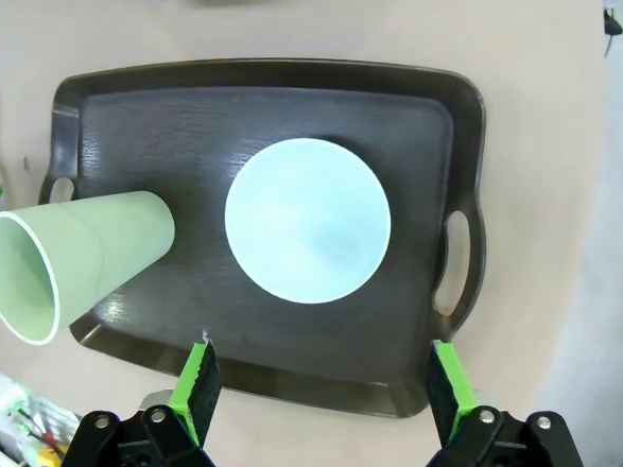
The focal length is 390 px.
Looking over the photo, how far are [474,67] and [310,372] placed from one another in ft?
0.989

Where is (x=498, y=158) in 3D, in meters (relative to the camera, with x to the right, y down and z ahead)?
(0.147, -0.060, 0.277)

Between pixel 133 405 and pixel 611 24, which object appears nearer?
pixel 133 405

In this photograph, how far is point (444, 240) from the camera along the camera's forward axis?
0.292 metres

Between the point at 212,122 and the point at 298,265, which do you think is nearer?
the point at 298,265

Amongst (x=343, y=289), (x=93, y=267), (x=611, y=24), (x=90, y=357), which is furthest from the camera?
(x=611, y=24)

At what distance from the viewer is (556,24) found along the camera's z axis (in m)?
0.240

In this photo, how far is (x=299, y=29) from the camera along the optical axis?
0.923ft

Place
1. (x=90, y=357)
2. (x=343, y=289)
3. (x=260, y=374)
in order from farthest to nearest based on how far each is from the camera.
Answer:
(x=90, y=357)
(x=260, y=374)
(x=343, y=289)

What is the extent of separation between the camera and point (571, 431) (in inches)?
49.04

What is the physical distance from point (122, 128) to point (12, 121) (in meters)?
0.194

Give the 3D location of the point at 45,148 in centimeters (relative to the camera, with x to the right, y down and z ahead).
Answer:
(-29.8, -9.8, 35.3)

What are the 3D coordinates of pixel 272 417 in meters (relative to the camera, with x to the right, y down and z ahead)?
(-0.042, 0.194, 0.374)

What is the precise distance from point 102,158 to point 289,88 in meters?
0.197

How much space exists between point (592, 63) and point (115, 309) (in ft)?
1.705

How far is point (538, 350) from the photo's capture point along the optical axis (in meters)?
0.305

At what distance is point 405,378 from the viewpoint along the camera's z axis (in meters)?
0.329

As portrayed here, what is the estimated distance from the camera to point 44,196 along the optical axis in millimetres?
327

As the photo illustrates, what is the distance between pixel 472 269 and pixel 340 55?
0.192m

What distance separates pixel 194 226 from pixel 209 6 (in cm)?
19.7

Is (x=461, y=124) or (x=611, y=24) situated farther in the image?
(x=611, y=24)

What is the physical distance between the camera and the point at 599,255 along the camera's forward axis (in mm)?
1093

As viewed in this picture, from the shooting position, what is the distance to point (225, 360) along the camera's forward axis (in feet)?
1.178
